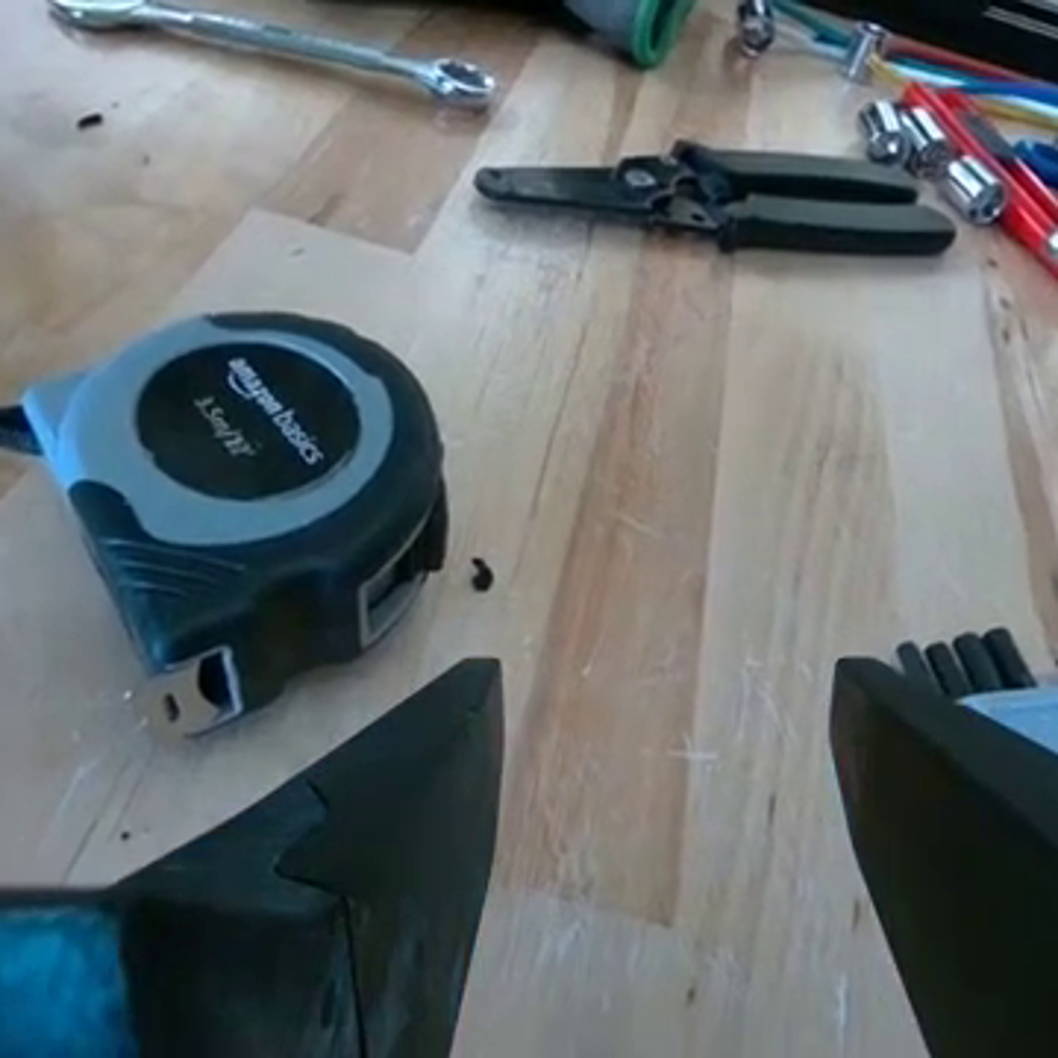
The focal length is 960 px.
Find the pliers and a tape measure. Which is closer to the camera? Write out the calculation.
Pliers: at (759, 201), depth ≈ 29.7 cm
Tape measure: at (239, 445), depth ≈ 14.8 cm
Depths: 14.8 < 29.7
Closer: tape measure
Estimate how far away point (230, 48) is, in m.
0.308
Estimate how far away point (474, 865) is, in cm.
9.0
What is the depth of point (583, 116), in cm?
33.3
